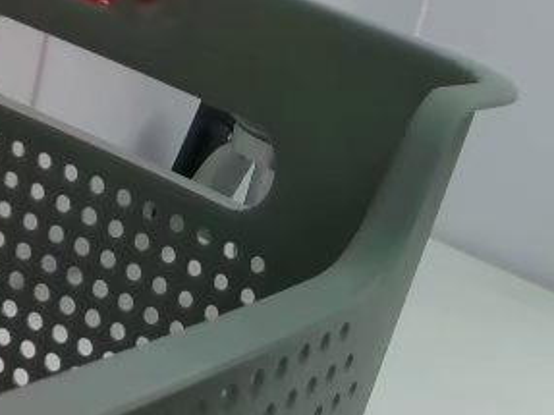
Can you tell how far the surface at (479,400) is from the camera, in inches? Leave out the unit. 23.4
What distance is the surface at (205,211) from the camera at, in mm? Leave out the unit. 349
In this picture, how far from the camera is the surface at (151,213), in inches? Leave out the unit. 14.2
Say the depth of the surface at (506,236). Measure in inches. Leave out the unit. 33.4
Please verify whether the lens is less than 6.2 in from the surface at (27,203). No.
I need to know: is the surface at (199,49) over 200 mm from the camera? Yes.
